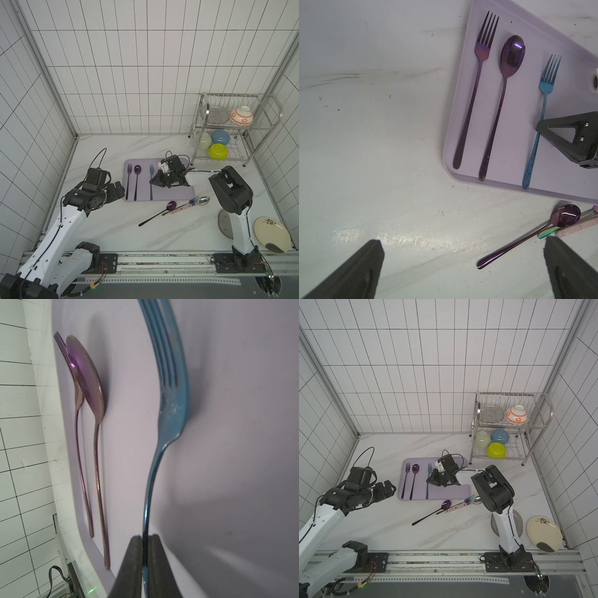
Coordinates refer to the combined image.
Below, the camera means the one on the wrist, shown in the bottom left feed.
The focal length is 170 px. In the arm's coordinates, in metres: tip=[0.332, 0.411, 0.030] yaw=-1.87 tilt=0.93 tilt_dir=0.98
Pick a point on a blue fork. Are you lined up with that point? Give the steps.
Blue fork: pixel (168, 408)
Going straight down, the gripper lands at: (159, 537)
Offset right in the image ~ 0.013 m
Offset up in the image ~ 0.070 m
Image right, in the arm's axes = (cos(yaw), sin(yaw)) = (cos(-1.87), sin(-1.87)) = (-0.295, -0.956)
Image up, in the arm's axes = (-sin(yaw), cos(yaw)) = (0.956, -0.295)
Move = offset right * image right + offset up * image up = 0.013 * (-0.295, -0.956) + 0.070 * (0.956, -0.295) = (0.063, -0.033) m
New position = tip + move = (0.332, 0.411) + (0.063, -0.033) = (0.395, 0.378) m
Length of the move = sqrt(0.063**2 + (-0.033)**2) = 0.071 m
Lined up (within 0.02 m)? 0.071 >= 0.02, so no
